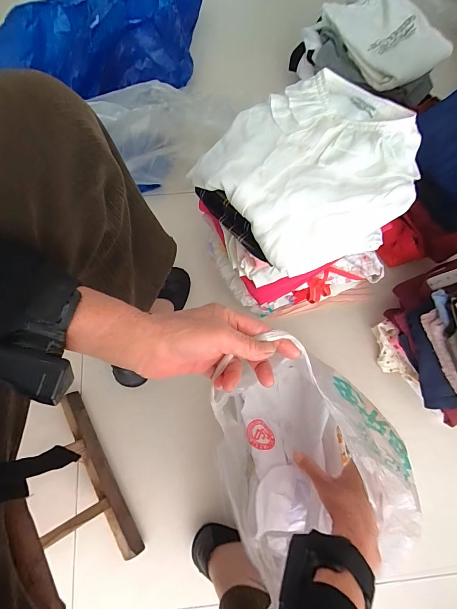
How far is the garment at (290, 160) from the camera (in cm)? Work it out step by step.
Endpoints: (265, 256), (413, 111)
Real size ≈ 27.5 cm
Apparent size = √((413 − 265)² + (256 − 111)²) = 207 px
Focal length ≈ 330 px
Depth = focal length × real size ÷ apparent size = 330 × 27.5 ÷ 207 = 43.8 cm
